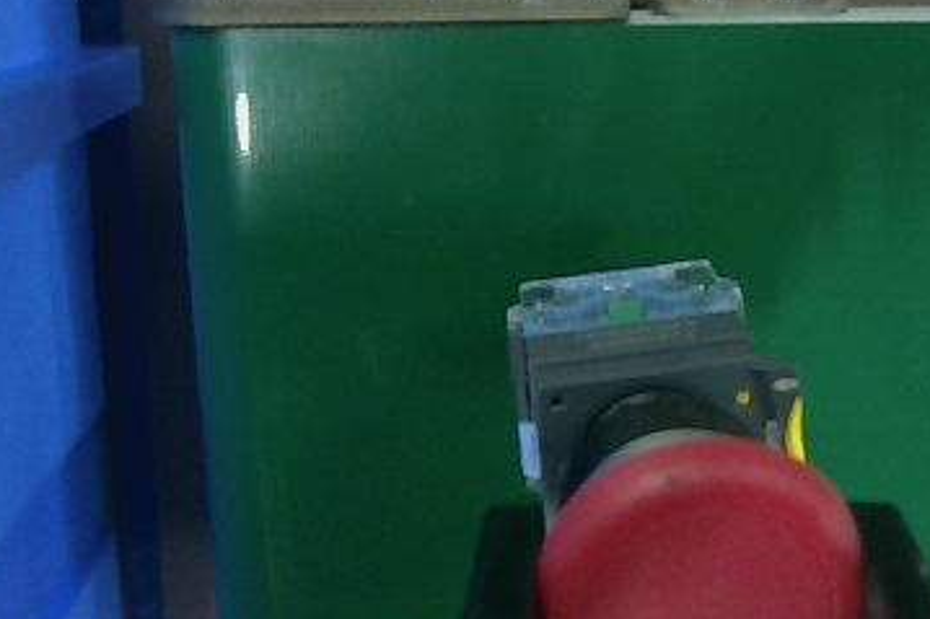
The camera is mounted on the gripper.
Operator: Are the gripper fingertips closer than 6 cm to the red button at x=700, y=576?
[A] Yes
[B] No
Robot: [A] Yes
